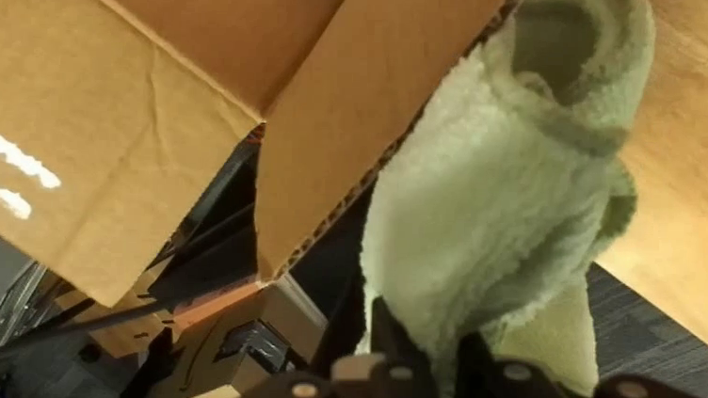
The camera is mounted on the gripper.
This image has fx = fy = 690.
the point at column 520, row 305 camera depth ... 13.7 centimetres
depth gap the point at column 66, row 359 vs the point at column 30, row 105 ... 219.7 centimetres
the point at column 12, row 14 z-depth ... 27.7 centimetres
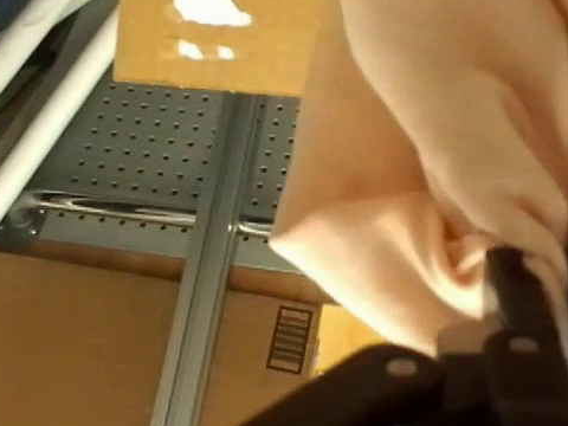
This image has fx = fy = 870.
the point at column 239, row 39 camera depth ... 40.8 centimetres
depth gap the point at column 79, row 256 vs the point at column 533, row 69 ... 90.9 centimetres
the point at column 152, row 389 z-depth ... 94.8 centimetres
